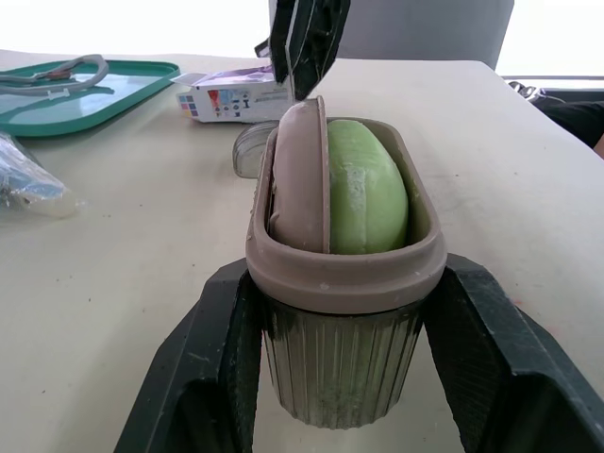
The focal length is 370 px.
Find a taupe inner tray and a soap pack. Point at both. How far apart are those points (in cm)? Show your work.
Taupe inner tray: at (300, 180), depth ≈ 7.5 cm
Soap pack: at (237, 90), depth ≈ 33.5 cm
Difference across the image ≈ 12.9 cm
Depth difference = 33.5 − 7.5 = 26.0 cm
Distance = √(difference across the image² + depth difference²) = √(12.9² + 26.0²) = 29.0 cm
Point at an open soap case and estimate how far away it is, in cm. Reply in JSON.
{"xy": [340, 369], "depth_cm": 8.2}
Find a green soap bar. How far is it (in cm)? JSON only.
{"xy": [368, 189], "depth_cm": 7.6}
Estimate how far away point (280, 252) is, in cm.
6.8
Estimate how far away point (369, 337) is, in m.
0.073
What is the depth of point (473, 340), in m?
0.063
